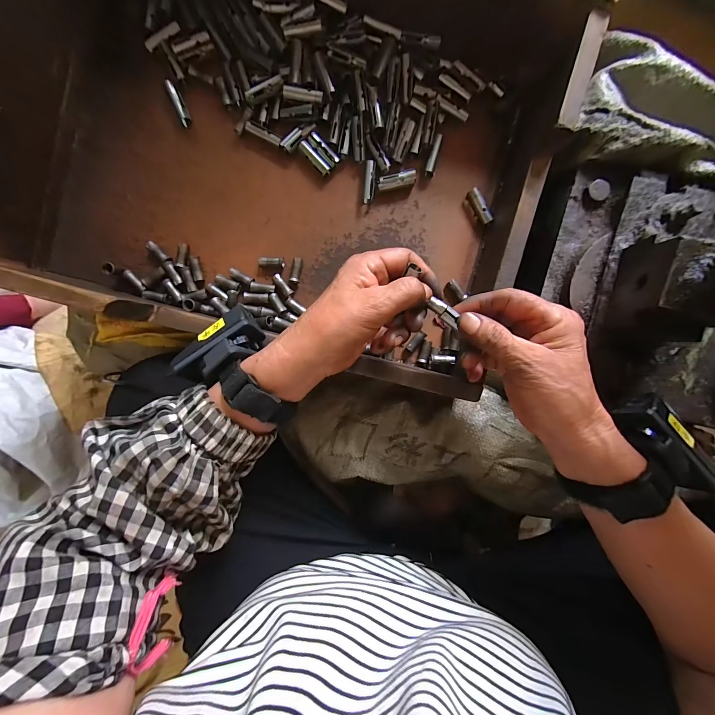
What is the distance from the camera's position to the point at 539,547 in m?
0.46

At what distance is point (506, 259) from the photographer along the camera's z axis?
0.918 ft

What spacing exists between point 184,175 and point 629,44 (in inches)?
16.87

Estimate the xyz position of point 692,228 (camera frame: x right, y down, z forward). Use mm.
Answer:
(289, -111, 272)

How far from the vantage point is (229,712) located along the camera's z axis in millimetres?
184

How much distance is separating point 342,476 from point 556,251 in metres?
0.32

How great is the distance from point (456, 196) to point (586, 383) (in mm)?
224

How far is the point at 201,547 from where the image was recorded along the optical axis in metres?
0.26

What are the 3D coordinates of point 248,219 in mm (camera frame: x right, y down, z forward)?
(-111, -141, 324)

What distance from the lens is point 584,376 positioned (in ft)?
0.69

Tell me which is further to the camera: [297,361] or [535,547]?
[535,547]

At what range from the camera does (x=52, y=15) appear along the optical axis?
265mm

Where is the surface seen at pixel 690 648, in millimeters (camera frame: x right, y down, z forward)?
(240, 209, 227)

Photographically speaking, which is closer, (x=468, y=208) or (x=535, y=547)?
(x=468, y=208)

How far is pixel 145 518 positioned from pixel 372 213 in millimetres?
322

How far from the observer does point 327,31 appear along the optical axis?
289mm

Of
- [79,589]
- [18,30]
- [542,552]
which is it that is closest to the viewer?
[79,589]

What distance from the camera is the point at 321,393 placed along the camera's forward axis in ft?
1.14

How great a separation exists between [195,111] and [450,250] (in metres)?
0.29

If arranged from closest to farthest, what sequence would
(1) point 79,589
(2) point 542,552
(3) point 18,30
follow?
(1) point 79,589 < (3) point 18,30 < (2) point 542,552

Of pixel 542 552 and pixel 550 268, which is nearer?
pixel 550 268

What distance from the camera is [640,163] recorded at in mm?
274

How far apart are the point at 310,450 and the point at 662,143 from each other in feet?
1.38
